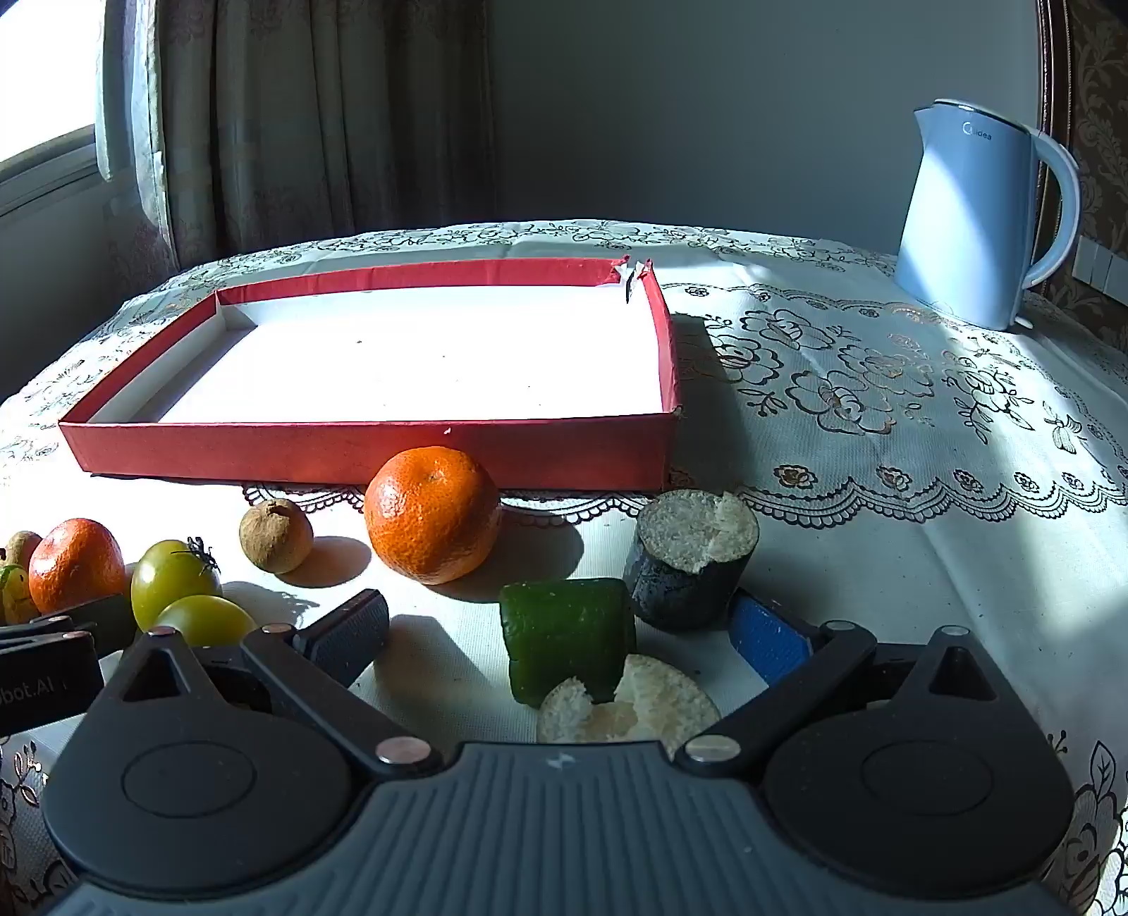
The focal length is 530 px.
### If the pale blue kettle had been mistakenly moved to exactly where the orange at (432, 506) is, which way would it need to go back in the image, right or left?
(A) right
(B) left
A

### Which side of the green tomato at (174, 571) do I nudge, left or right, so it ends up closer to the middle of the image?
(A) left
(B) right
A

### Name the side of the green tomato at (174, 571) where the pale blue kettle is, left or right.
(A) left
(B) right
B

